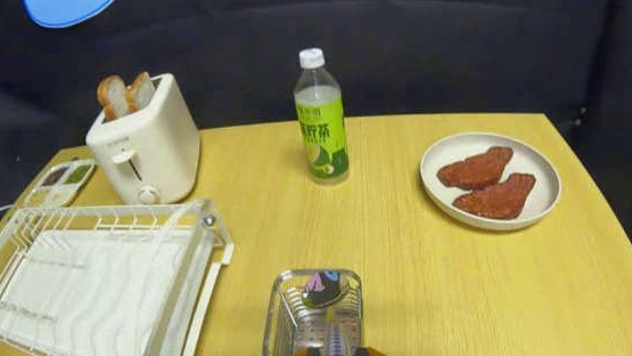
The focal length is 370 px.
Comparing how far the toaster seen at x=147, y=144 and the empty white dish rack seen at x=93, y=294 are from the camera, the nearer is the empty white dish rack.
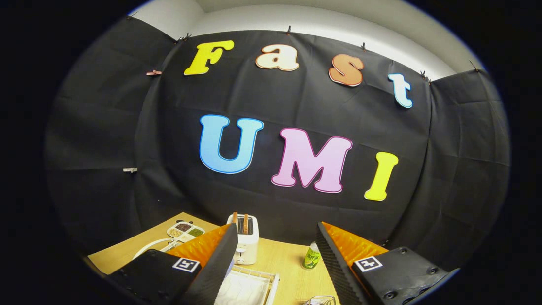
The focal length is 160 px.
Comparing how far the white toaster seen at x=245, y=240 and the point at x=328, y=71 are from the camera, the nearer is the white toaster seen at x=245, y=240.
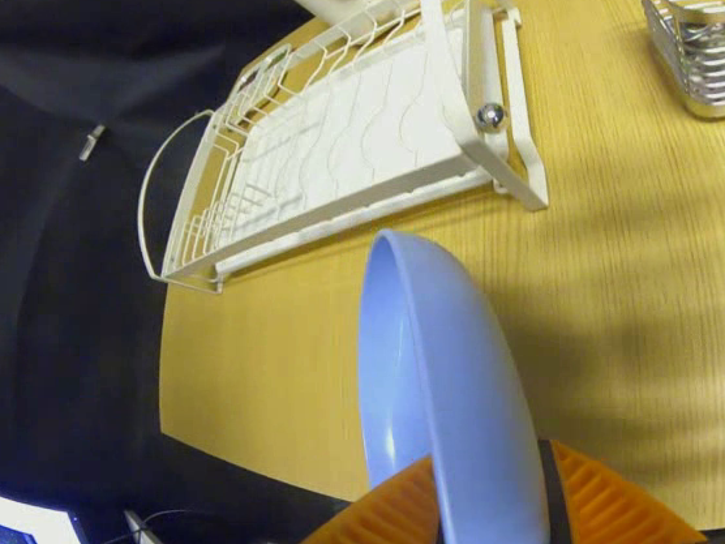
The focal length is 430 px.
Comparing how far the point at x=266, y=137 and the point at x=269, y=258 are from the camera, the nearer is the point at x=269, y=258.
